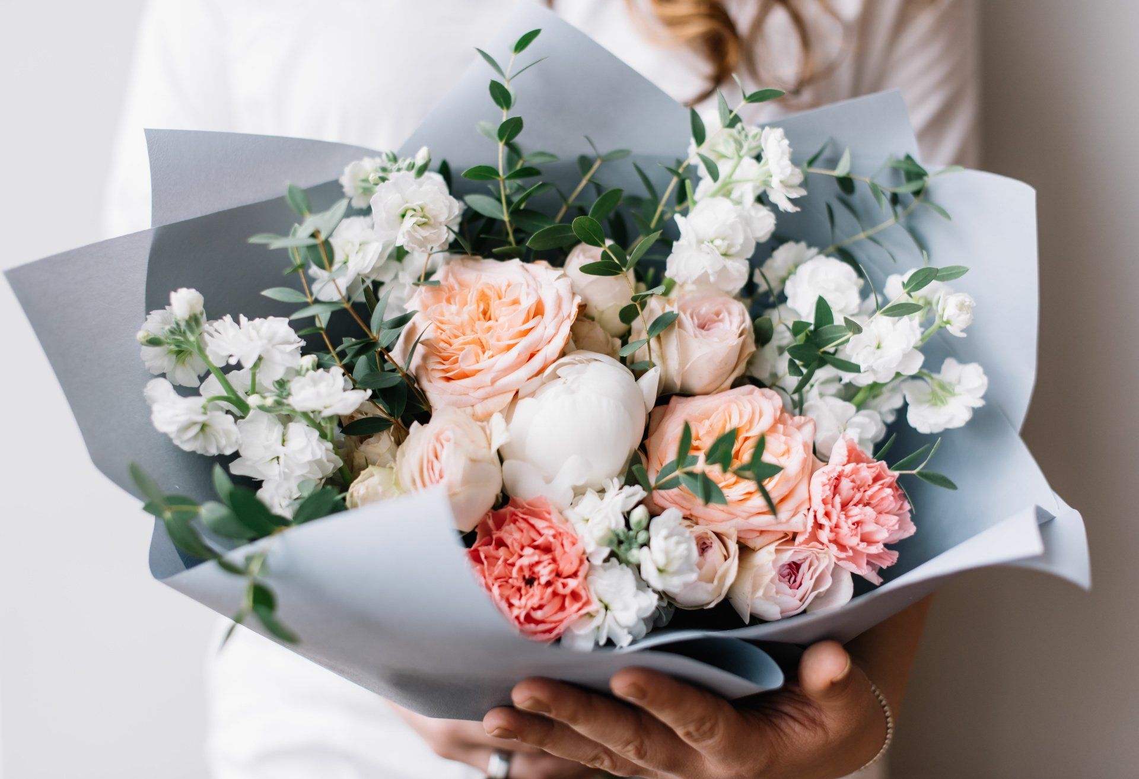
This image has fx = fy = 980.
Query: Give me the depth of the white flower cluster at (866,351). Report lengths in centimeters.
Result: 47.5
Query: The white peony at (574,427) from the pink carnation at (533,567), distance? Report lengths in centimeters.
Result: 6.1
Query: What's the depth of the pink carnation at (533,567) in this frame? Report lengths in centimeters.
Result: 41.1
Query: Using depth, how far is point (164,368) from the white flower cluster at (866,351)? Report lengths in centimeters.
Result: 33.0
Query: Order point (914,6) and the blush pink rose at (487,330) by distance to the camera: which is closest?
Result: blush pink rose at (487,330)
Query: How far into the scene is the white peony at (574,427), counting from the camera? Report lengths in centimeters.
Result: 41.9
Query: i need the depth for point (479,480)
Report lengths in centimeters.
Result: 41.3
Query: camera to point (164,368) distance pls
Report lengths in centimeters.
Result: 44.9
